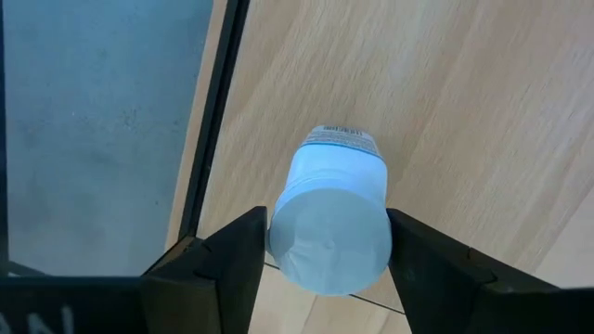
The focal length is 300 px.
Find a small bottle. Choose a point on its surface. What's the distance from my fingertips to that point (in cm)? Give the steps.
Where the fingertips would meet: at (327, 222), depth ≈ 11.0 cm
Small bottle: at (330, 235), depth ≈ 8.4 cm
Forward = object depth - fingertip depth = 8.4 - 11.0 = -2.6 cm
Right of the fingertips ≈ -0.1 cm
Down from the fingertips ≈ -0.1 cm
Straight-line distance = √(forward² + right² + down²) = √((-2.6)² + (-0.1)² + (-0.1)²) = 2.6 cm
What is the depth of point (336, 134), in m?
0.135
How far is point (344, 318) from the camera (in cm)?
25.6
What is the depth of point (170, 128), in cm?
98.9
